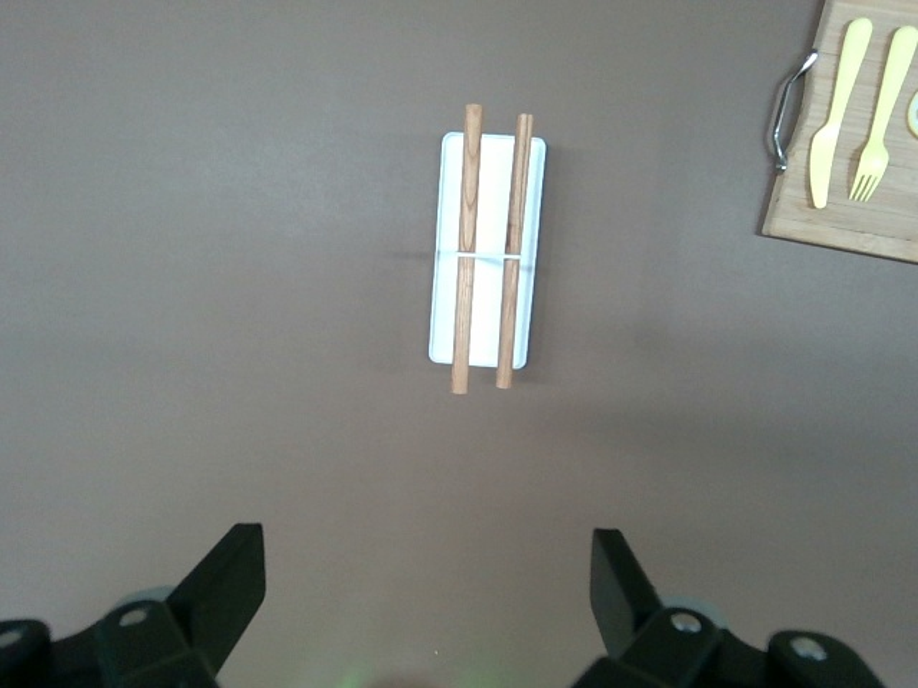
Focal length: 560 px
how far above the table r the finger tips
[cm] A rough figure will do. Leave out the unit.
45
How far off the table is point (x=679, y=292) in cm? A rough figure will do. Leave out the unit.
0
